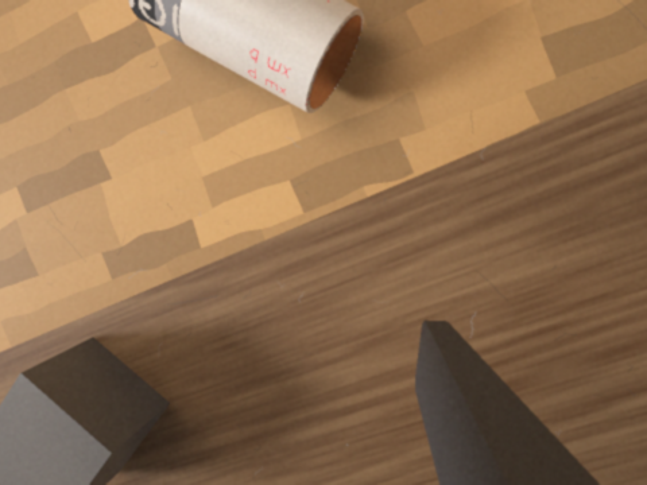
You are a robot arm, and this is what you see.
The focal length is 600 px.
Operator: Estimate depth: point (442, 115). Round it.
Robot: 6 inches
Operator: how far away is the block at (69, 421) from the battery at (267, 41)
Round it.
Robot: 4 inches
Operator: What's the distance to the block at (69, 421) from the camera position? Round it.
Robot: 6 inches
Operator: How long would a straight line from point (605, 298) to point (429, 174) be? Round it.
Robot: 2 inches
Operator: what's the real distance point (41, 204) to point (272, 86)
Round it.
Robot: 3 inches
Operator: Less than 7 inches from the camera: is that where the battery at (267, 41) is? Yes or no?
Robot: yes
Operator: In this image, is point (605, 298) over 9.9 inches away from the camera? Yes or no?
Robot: no
